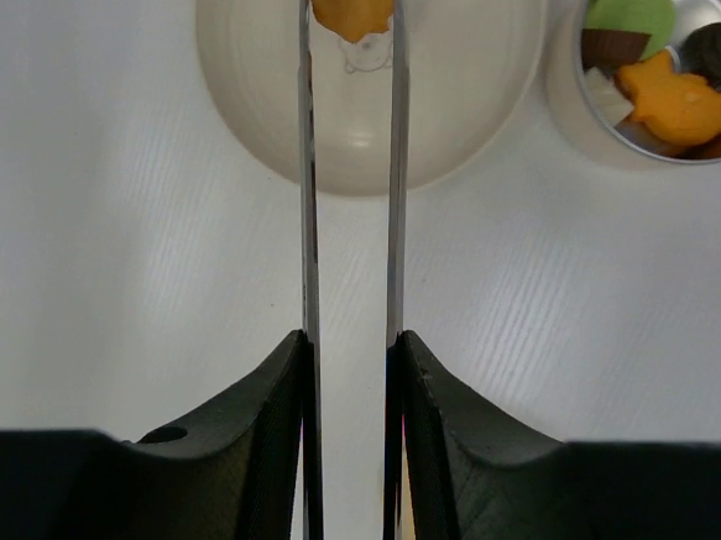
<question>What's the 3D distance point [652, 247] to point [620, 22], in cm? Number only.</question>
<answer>13.0</answer>
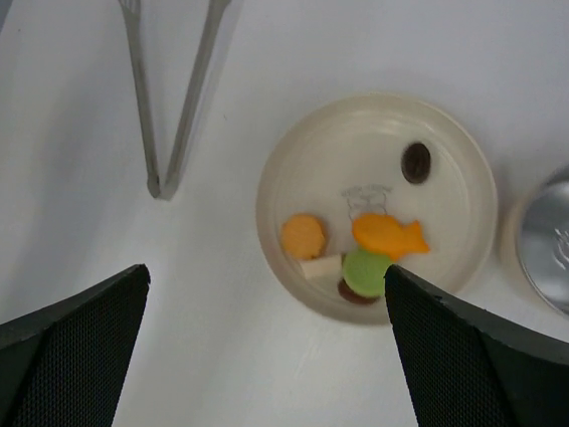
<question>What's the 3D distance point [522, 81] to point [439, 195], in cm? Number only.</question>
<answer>11.5</answer>
